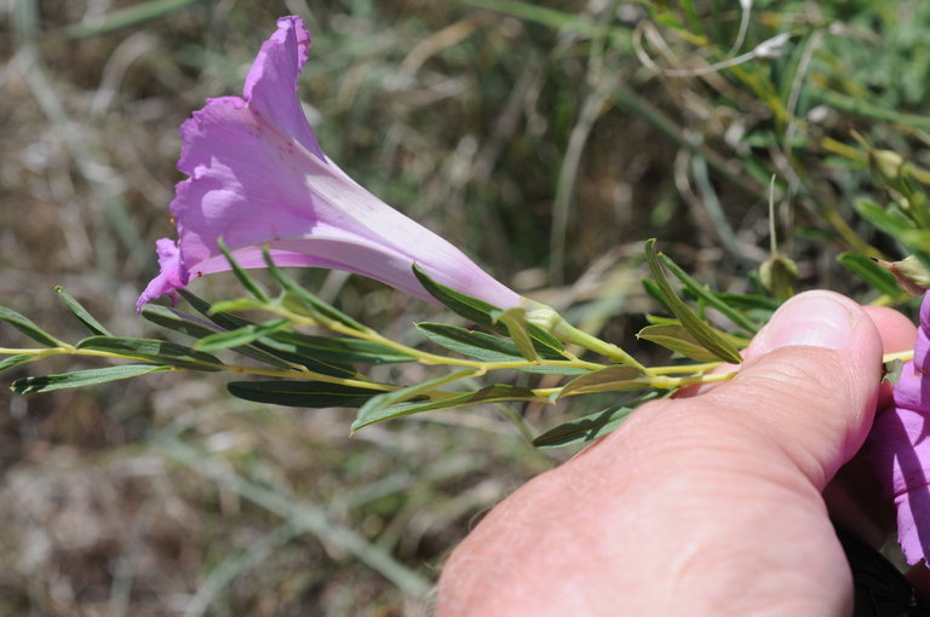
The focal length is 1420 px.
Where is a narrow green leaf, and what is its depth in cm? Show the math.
Position in the image: (269, 342)
Endpoints: (178, 292), (352, 376)
Apparent span = √((352 − 178)² + (376 − 292)²) = 193 px
Physical span ≈ 3.3 cm
Depth = focal length × physical span ÷ apparent span = 1420 × 3.3 ÷ 193 = 24.3 cm
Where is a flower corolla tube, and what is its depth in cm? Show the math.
Position in the image: (293, 195)
Endpoints: (181, 133), (507, 307)
Apparent span = √((507 − 181)² + (307 − 133)²) = 370 px
Physical span ≈ 6.4 cm
Depth = focal length × physical span ÷ apparent span = 1420 × 6.4 ÷ 370 = 24.6 cm
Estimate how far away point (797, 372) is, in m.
0.25
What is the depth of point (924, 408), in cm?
24.6
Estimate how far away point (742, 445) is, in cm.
22.8
